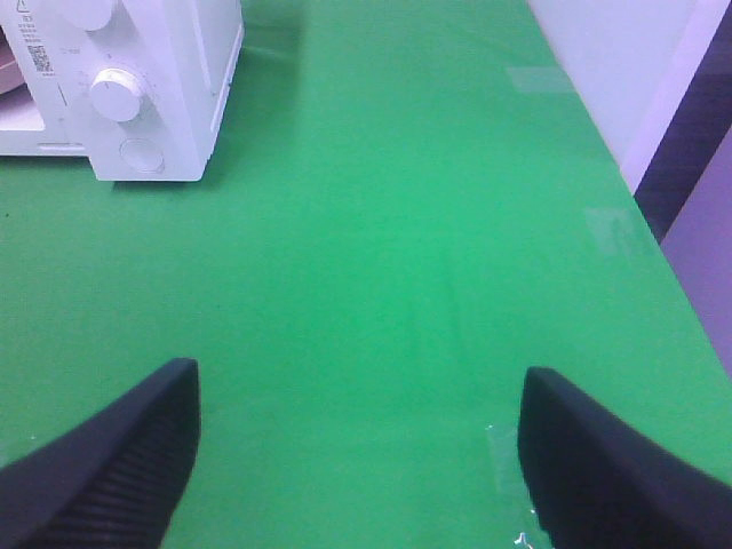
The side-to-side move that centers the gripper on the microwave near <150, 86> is 157 millimeters to the left.
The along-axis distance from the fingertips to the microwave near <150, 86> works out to 357 millimeters.
